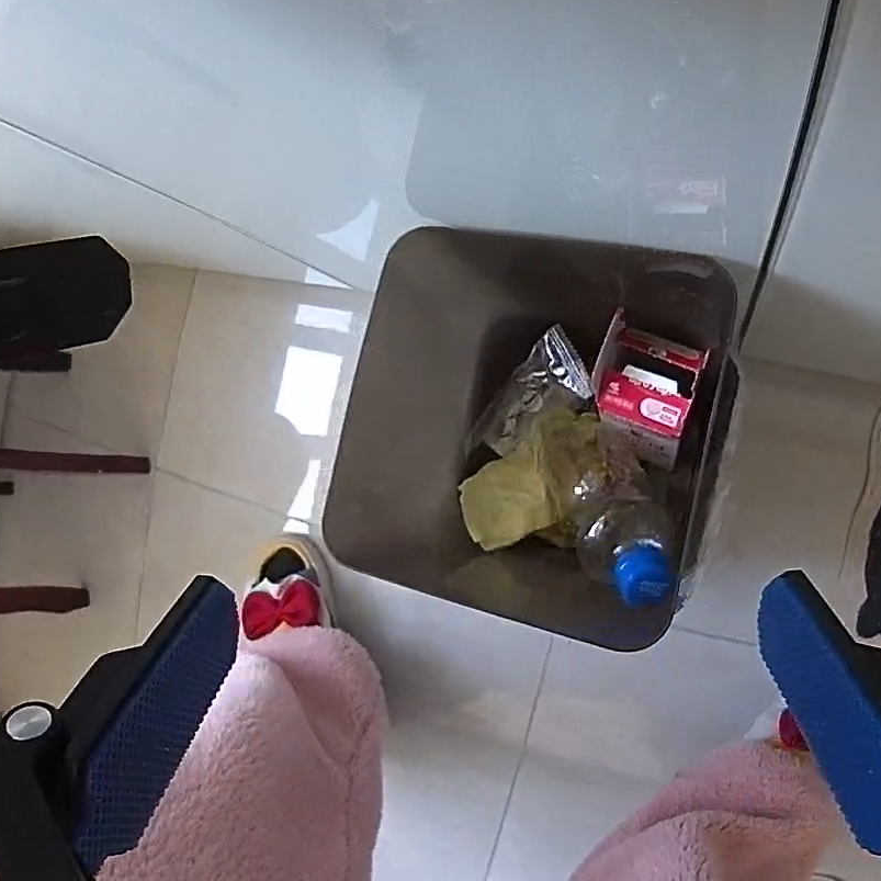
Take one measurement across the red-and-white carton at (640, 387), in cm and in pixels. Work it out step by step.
Physical span ~ 6.6 cm
Edge pixels: (593, 369), (690, 407)
Span in the image = sqrt((690 - 593)**2 + (407 - 369)**2) = 104 px
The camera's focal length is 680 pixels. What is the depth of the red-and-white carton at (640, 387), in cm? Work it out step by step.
Distance = focal length * physical span / span in the image = 680 * 6.6 / 104 = 43.2 cm
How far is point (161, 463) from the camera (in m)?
0.884
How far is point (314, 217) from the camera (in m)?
0.422
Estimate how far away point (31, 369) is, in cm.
90.2
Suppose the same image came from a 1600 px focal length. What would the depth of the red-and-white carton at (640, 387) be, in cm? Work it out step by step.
Distance = focal length * physical span / span in the image = 1600 * 6.6 / 104 = 101.5 cm
